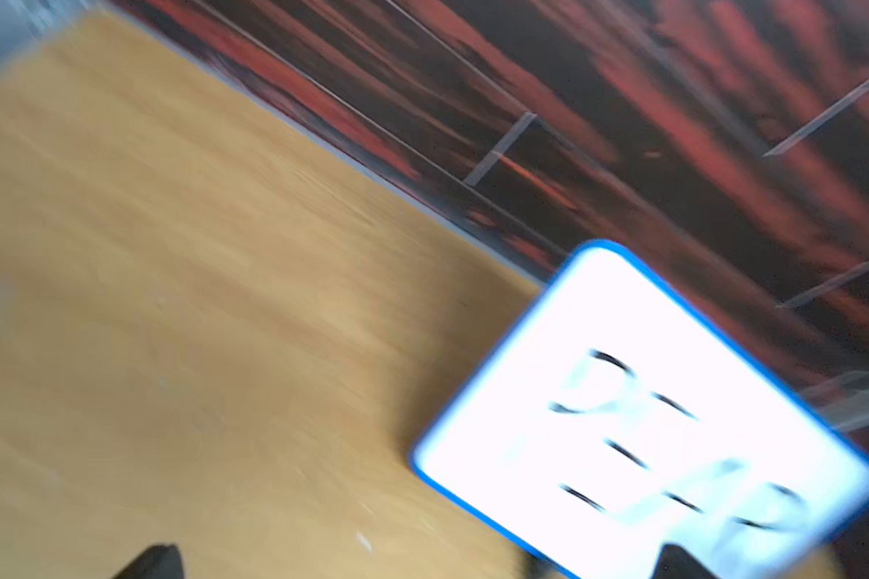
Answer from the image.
<question>Which way must you shift to be aligned with the blue-framed whiteboard reading PEAR at pixel <619, 439>: left or right? Tell me briefly.</question>
<answer>Hmm, right.</answer>
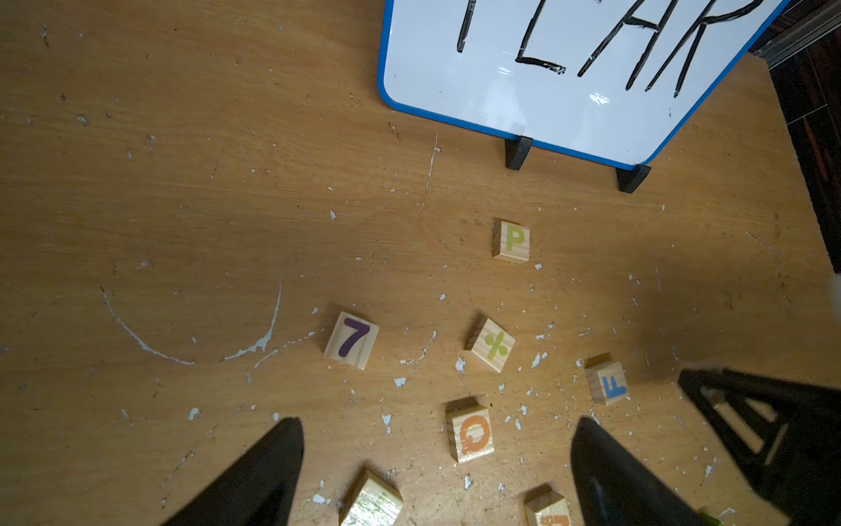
<question>Which way must you shift to be aligned with the block at pixel <355, 333>: left or right? Tell me briefly.</question>
<answer>Hmm, left.</answer>
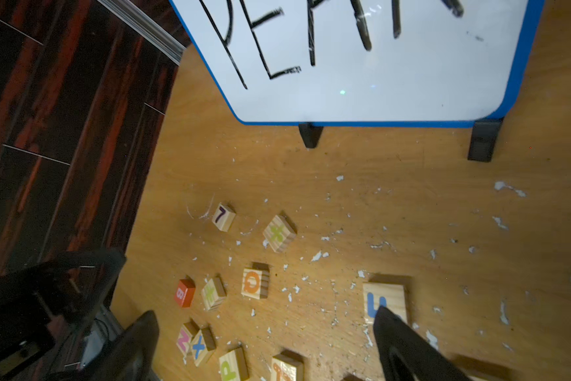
<question>Which way must you shift to be aligned with the red block at pixel <186, 289>: left or right? Tell me briefly.</question>
<answer>Hmm, left.</answer>
